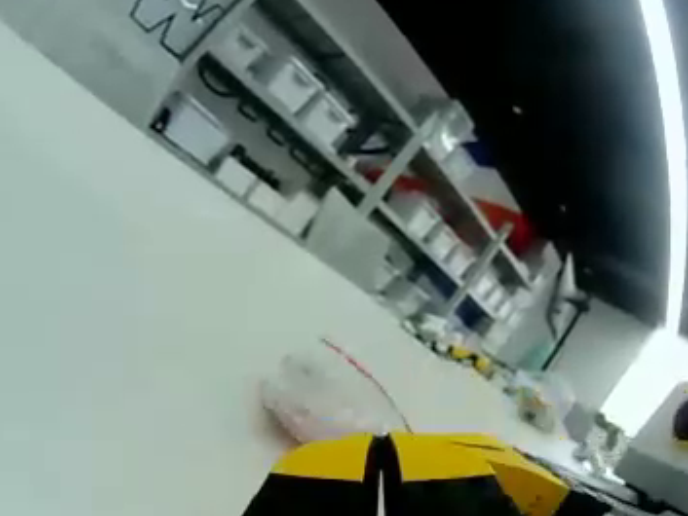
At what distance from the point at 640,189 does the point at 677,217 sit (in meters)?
0.64

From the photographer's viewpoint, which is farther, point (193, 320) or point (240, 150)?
point (240, 150)

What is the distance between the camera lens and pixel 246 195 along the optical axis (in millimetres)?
2418

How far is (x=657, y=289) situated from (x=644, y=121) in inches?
90.57

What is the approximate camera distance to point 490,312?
3.93 m

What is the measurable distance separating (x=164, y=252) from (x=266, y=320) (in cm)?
10.3

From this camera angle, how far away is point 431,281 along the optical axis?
353.4 centimetres

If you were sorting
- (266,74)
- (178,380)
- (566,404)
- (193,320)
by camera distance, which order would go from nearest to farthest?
(178,380)
(193,320)
(566,404)
(266,74)

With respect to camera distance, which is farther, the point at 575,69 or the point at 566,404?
the point at 575,69

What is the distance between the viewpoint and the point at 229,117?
8.245ft

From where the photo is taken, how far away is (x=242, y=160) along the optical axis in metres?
2.43

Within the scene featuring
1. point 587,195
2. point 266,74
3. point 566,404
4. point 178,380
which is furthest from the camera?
point 587,195

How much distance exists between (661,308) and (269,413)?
5.27m

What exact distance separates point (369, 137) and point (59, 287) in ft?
9.54

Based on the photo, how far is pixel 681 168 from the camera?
1.96m

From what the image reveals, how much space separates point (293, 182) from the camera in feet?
9.52

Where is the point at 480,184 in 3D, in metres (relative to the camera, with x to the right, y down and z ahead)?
(1.289, -0.707, 3.731)

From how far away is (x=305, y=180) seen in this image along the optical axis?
2.94 m

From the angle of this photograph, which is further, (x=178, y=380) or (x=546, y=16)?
(x=546, y=16)

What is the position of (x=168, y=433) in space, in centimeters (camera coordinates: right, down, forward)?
(-6.6, 6.5, 13.4)

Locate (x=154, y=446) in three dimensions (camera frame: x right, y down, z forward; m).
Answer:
(-0.067, 0.065, 0.122)

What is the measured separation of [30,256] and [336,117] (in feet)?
7.31

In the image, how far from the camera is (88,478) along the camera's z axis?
9.0cm
